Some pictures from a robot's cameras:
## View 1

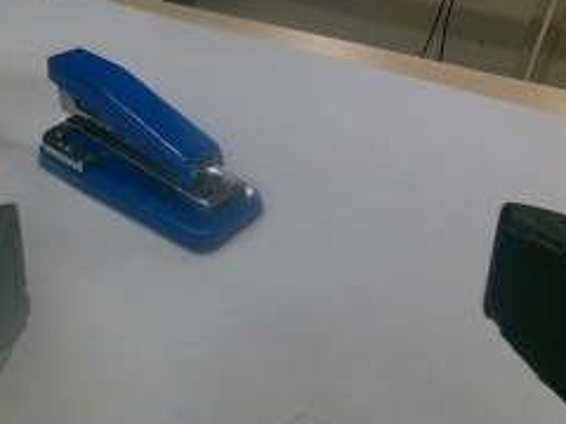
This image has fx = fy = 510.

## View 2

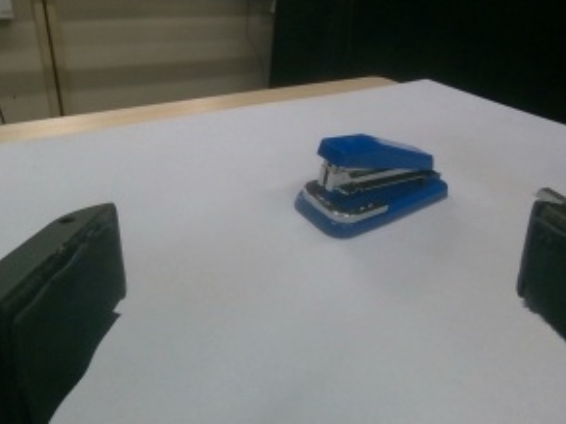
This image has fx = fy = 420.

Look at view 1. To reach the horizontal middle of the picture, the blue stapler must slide right.
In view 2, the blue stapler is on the right.
